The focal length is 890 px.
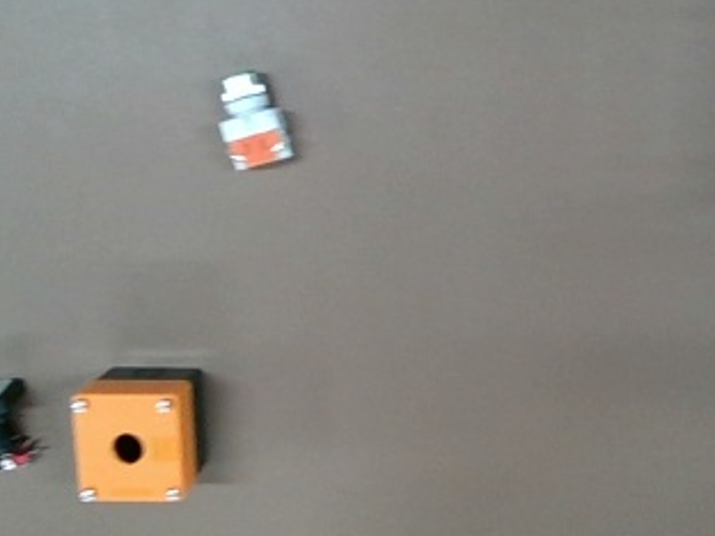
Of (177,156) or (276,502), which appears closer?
(177,156)

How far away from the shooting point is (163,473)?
24.45 inches

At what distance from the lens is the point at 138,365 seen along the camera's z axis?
26.58 inches

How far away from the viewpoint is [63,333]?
2.220ft

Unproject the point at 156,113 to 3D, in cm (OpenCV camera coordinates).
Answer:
(-13.8, -10.8, 63.8)

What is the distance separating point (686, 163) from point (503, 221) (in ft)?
0.444

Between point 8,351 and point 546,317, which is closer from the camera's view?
point 546,317

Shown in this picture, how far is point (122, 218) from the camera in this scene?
2.150 ft

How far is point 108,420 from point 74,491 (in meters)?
0.116

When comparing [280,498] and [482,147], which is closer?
[482,147]

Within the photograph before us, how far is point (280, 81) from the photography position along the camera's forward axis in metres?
0.625

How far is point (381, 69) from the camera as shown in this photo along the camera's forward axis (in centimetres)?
61.6

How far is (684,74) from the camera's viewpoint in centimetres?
59.4

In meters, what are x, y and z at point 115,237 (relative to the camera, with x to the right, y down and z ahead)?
(-0.171, -0.022, 0.658)

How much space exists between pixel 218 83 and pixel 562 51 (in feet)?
0.783

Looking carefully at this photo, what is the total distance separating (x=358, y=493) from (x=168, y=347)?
0.587ft

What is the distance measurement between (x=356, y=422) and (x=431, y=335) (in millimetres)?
88

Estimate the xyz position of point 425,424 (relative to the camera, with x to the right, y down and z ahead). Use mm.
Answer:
(51, 117, 660)

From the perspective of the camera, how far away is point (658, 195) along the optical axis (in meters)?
0.611

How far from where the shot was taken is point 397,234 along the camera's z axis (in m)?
0.636

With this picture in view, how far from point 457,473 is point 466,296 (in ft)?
0.447
